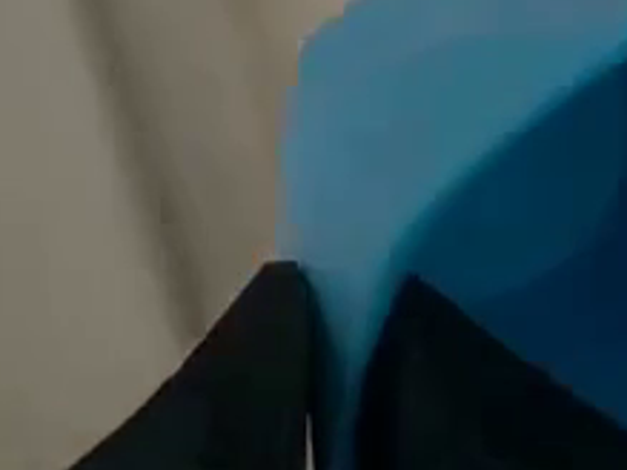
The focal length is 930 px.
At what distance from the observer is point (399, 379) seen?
8.2 centimetres

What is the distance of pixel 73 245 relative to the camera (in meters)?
0.377

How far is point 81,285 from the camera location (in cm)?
37.9

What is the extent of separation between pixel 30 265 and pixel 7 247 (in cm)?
1.2

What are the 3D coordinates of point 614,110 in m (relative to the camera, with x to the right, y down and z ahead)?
(0.051, -0.022, 0.161)

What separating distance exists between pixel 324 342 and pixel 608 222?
0.091 m

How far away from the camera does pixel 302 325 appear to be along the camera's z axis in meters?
0.089

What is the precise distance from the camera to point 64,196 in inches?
14.76

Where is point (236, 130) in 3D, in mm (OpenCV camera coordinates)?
(-35, -47, 408)

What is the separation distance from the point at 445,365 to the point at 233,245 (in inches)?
13.23

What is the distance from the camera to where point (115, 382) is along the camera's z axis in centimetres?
38.3

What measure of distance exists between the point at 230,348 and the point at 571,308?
9.2 centimetres

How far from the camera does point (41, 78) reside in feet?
1.213

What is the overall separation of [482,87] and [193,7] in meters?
0.332

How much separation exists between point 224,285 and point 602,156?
0.269 m

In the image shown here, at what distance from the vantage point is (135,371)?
382mm

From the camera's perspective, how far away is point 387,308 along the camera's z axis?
90 millimetres

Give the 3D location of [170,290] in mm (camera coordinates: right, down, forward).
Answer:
(-61, 23, 395)
